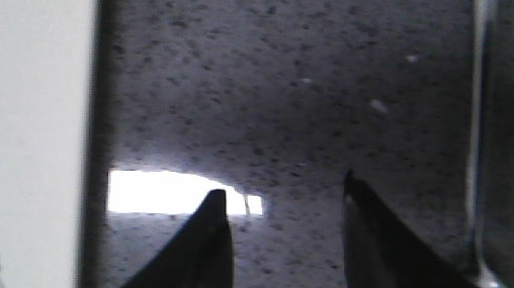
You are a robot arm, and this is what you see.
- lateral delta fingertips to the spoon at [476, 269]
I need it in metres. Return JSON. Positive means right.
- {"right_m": 0.074}
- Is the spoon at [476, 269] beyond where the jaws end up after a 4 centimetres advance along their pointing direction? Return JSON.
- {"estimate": true}
